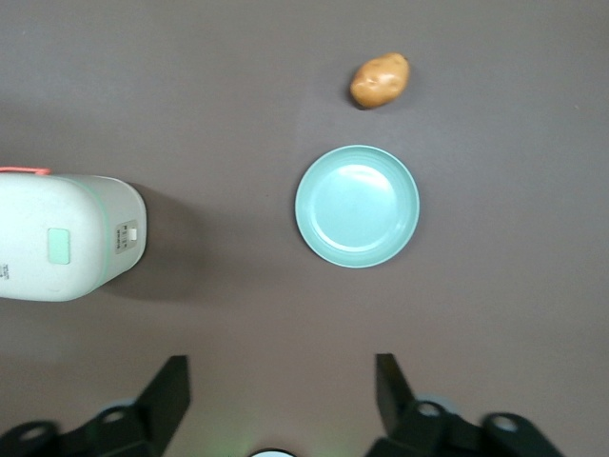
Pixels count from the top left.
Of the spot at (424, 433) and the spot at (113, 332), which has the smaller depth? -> The spot at (424, 433).
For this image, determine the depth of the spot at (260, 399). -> 668 mm.
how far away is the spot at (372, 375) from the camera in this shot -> 658 mm.
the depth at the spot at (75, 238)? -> 447 mm.
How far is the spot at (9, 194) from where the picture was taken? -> 438 mm.
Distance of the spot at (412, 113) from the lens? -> 588 mm.
